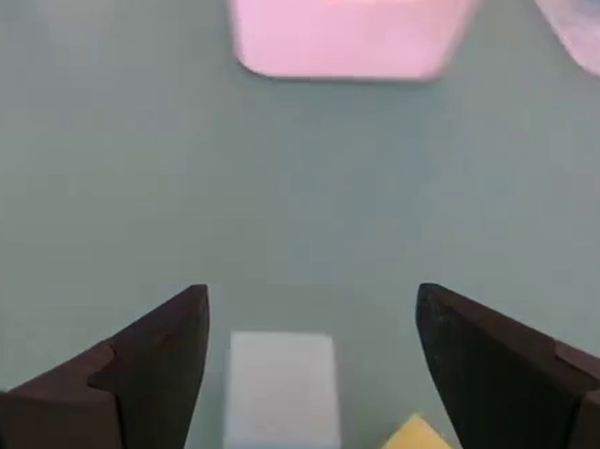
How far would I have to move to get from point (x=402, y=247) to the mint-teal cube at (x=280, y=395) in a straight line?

The distance from point (x=402, y=247) to the mint-teal cube at (x=280, y=395) is 3.6 in.

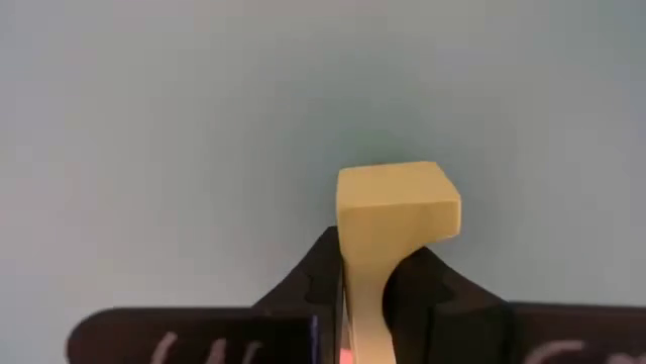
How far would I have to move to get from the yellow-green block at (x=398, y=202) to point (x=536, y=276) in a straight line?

The distance from the yellow-green block at (x=398, y=202) to point (x=536, y=276) is 3.3 in.

